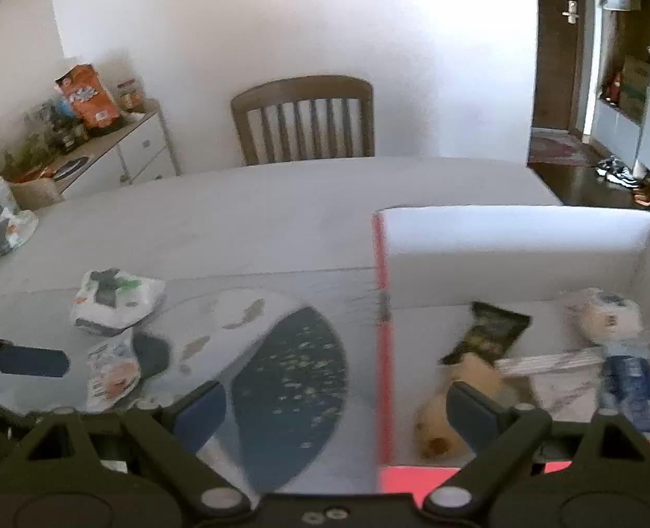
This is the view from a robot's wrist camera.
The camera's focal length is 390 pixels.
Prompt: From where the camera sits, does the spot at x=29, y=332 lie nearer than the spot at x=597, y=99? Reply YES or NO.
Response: YES

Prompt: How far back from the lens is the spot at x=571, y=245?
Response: 29.9 cm

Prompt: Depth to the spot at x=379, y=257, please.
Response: 26.3 cm

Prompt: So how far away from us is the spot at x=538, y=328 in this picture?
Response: 31.8 cm

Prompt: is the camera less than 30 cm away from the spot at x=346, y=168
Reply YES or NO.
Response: NO

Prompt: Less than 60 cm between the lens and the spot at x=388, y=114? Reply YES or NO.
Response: NO

